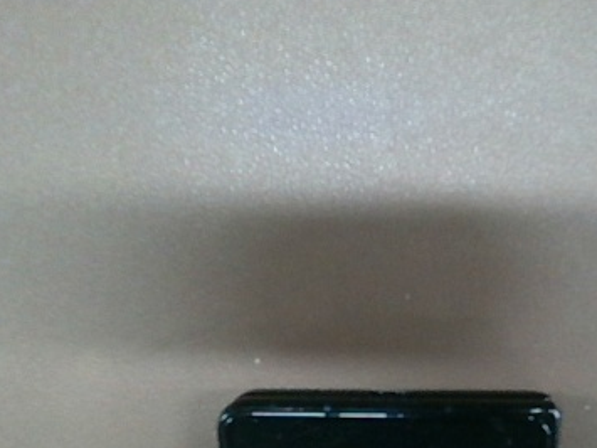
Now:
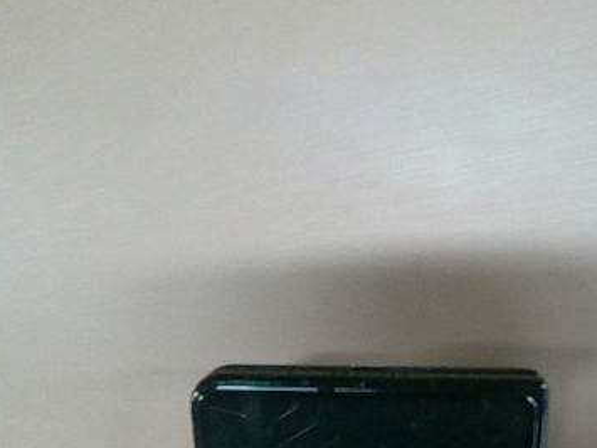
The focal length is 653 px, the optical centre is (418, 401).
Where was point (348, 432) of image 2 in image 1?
moved
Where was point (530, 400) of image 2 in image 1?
moved
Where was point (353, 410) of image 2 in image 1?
moved
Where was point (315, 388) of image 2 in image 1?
moved
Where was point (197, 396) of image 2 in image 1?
moved
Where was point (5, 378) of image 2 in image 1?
out of view
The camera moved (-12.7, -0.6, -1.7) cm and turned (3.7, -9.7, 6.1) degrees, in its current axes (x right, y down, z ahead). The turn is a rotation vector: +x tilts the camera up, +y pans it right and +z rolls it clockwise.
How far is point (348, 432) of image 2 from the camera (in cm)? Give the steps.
Same point in image 1: it moved, so can't triangulate
Depth by eye ≈ 12.9 cm
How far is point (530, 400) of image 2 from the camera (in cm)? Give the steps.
Same point in image 1: it moved, so can't triangulate
Depth by eye ≈ 13.0 cm
